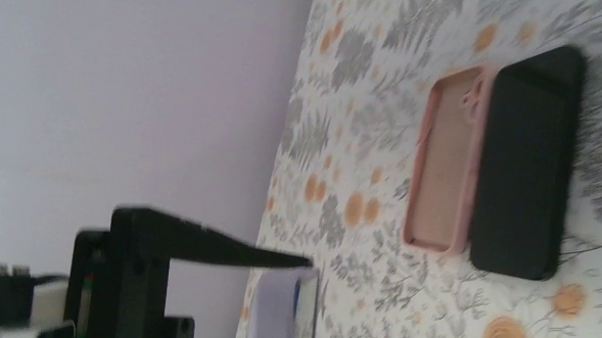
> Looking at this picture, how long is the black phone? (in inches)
Approx. 5.8 inches
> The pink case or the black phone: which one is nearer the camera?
The black phone
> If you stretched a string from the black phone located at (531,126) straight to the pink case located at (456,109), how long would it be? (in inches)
Approx. 3.6 inches
